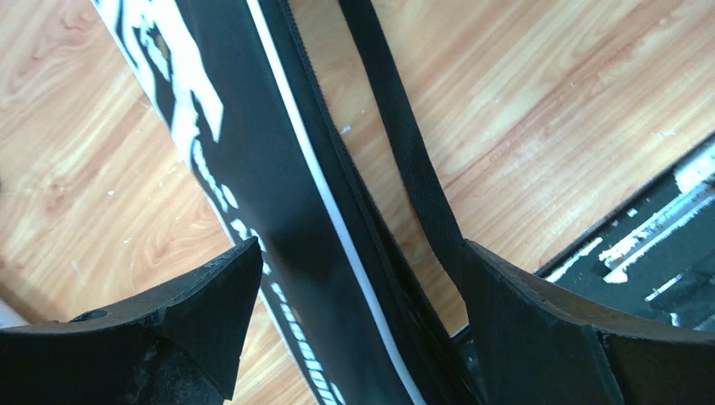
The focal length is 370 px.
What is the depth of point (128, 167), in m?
0.27
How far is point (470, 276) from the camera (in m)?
0.14
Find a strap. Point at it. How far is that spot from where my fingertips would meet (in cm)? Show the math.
Where the fingertips would meet: at (360, 249), depth ≈ 14.9 cm
Strap: at (430, 206), depth ≈ 21.5 cm
Ahead = object depth - fingertip depth = 21.5 - 14.9 = 6.6 cm
Right of the fingertips ≈ 4.1 cm
Down from the fingertips ≈ -1.7 cm
Distance = √(ahead² + right² + down²) = √(6.6² + 4.1² + (-1.7)²) = 8.0 cm
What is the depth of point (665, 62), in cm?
18.6
